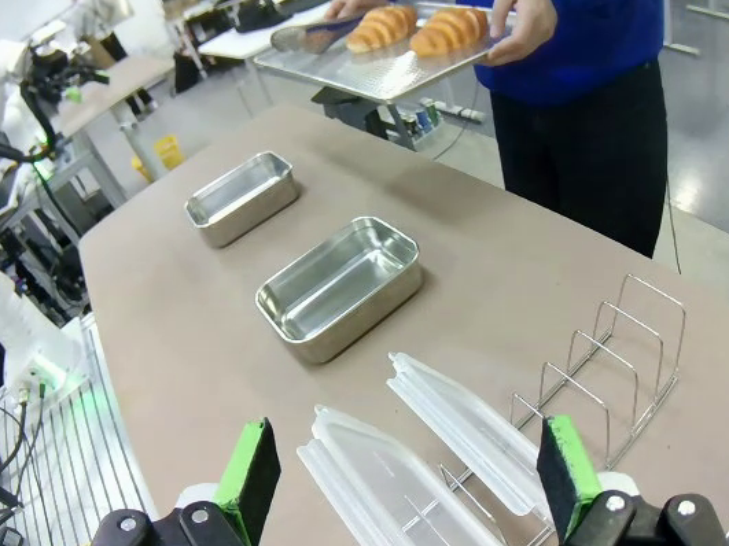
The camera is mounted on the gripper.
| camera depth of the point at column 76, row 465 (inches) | 28.9 |
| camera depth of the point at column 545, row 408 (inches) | 16.9 |
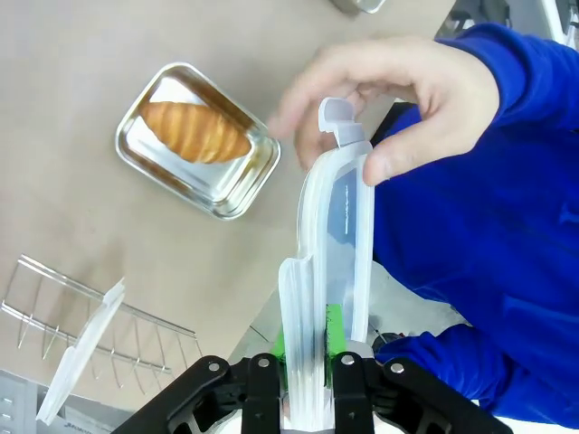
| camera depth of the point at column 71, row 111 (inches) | 12.2 |
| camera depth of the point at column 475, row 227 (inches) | 15.4 |
